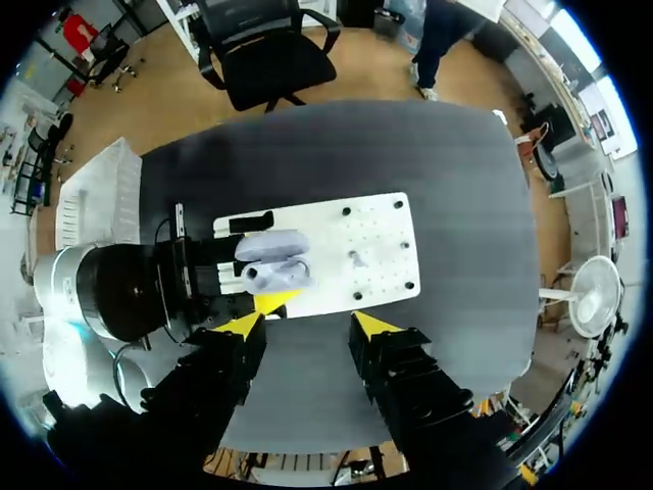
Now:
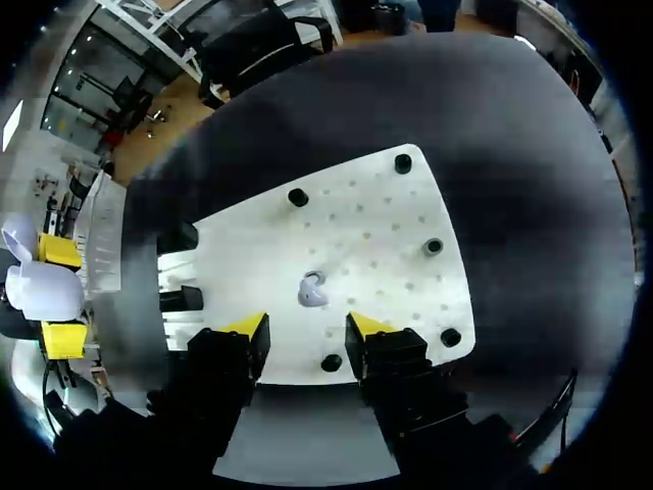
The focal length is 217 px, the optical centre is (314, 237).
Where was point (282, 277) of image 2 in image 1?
[333, 252]
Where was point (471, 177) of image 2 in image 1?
[427, 214]
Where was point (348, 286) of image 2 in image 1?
[367, 258]
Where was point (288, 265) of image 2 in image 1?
[337, 246]
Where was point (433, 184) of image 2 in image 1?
[409, 216]
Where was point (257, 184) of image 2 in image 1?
[314, 194]
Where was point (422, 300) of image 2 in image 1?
[398, 267]
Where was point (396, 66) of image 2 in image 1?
[404, 132]
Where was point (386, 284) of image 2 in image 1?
[383, 259]
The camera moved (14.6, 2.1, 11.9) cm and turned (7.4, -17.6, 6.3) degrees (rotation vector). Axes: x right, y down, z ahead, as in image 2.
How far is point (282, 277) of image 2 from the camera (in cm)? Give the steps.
Match in image 1: (333, 252)
Lens distortion: small
Without the rotation = (333, 252) rotated by (-7.4, 17.6, -6.3) degrees = (409, 277)
Shift in x = 409 − 282 = 127 px
Pixels from centre = 409 − 314 = 95 px
Depth = (focal length × move right − pixels from centre × move ahead) / shift = (217 × 14.6 − 95 × 11.9) / 127 = (3168.2 − 1130.5) / 127 = 2037.7 / 127 = 16.0 cm
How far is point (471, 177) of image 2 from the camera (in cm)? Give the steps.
Match in image 1: (427, 214)
Lens distortion: too large to triangulate
Depth by eye ≈ 13.0 cm
